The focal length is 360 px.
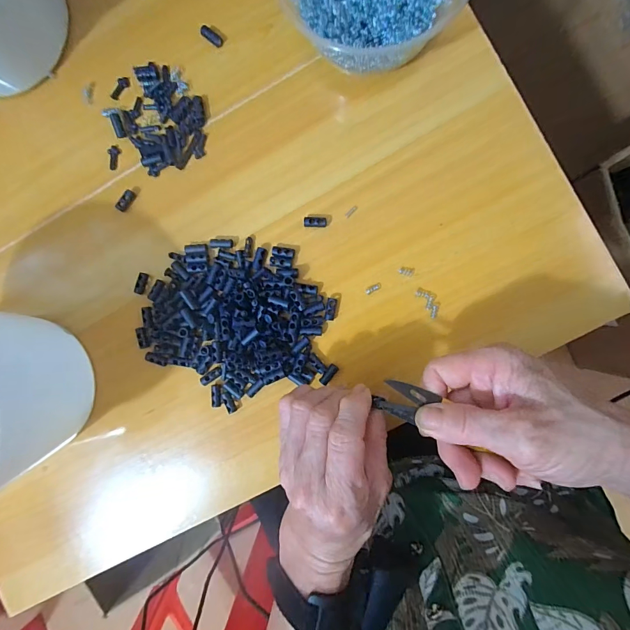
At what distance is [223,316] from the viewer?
0.962ft

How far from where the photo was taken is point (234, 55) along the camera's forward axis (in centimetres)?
30.4

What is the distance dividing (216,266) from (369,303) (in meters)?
0.131

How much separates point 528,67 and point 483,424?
3.424 feet

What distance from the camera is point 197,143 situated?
0.306 meters

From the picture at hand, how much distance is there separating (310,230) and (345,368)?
4.63 inches

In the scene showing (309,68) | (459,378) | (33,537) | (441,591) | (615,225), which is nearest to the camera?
(459,378)

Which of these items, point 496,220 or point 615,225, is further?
point 615,225

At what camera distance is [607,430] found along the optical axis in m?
0.178

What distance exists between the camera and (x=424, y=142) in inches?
11.37

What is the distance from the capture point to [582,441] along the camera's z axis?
177 mm

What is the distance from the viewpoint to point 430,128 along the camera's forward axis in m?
0.288

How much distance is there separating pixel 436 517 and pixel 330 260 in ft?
0.773

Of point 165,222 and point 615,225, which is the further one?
point 615,225

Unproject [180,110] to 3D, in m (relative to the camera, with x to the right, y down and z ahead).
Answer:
(-0.113, -0.172, 0.305)

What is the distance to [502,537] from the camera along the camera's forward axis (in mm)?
264

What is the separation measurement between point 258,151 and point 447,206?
163 mm

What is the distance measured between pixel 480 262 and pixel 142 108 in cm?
31.2

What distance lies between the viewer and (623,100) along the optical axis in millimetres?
791

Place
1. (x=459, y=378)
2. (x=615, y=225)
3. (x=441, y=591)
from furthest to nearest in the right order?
(x=615, y=225), (x=441, y=591), (x=459, y=378)

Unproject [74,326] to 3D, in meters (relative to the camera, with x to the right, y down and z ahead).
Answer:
(-0.213, 0.010, 0.319)

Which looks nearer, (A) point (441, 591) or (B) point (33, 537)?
(A) point (441, 591)

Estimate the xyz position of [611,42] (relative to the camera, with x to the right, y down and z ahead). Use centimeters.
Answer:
(62.3, -57.3, 76.0)
